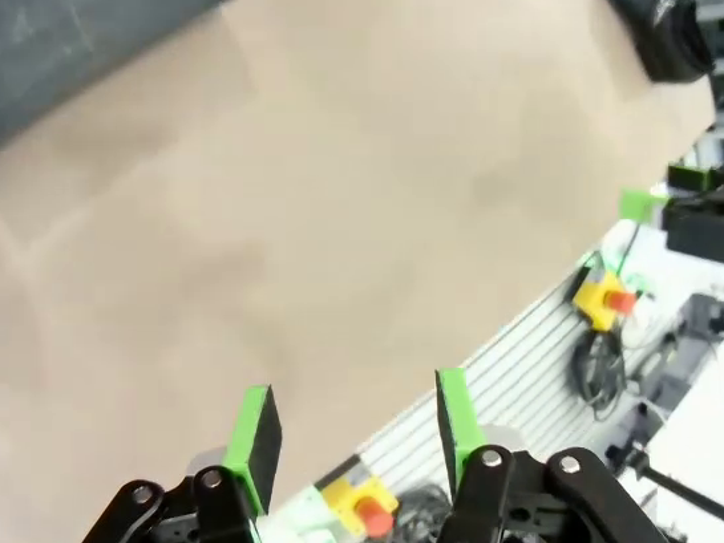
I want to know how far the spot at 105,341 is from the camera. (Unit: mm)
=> 328mm
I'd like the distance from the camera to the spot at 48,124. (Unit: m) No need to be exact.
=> 0.28m
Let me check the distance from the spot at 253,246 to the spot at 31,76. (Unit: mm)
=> 208mm
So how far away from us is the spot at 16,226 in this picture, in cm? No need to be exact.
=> 28cm
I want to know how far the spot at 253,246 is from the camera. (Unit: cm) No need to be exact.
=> 37cm
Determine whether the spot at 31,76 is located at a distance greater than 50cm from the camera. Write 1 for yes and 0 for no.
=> 0
